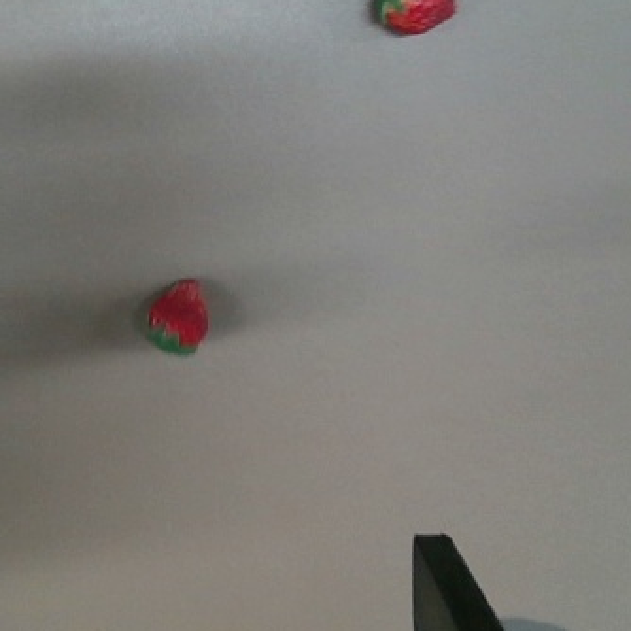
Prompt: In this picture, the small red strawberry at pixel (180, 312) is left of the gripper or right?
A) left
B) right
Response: A)

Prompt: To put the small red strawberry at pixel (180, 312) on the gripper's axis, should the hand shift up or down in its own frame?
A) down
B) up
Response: B)

